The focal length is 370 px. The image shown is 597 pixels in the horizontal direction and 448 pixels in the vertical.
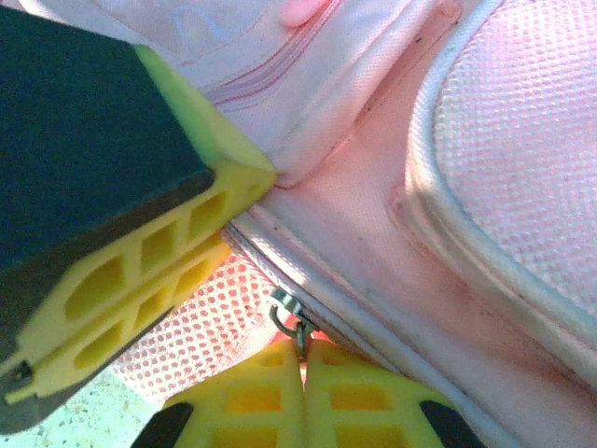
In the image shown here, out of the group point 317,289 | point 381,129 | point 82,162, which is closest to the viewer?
point 82,162

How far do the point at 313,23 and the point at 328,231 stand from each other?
0.248 feet

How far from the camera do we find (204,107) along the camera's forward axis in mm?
69

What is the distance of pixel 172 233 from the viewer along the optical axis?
60 mm

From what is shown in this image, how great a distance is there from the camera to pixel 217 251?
3.54 inches

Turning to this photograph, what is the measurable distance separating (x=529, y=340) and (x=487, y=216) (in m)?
0.03

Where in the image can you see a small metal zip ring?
(289, 313)

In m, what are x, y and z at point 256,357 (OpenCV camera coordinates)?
(-0.010, 0.029, 0.081)

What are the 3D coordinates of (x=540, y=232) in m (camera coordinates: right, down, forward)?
(0.054, 0.001, 0.081)

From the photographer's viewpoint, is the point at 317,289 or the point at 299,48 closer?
the point at 317,289

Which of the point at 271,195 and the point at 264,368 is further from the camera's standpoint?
the point at 271,195

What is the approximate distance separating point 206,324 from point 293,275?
4.6 cm

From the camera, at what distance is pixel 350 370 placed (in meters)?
0.07

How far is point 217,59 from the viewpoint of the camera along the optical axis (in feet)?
0.44

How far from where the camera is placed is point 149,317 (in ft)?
0.25

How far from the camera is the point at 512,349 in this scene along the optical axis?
0.292ft

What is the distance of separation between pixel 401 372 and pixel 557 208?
5.1 cm

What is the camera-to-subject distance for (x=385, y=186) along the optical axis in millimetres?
104
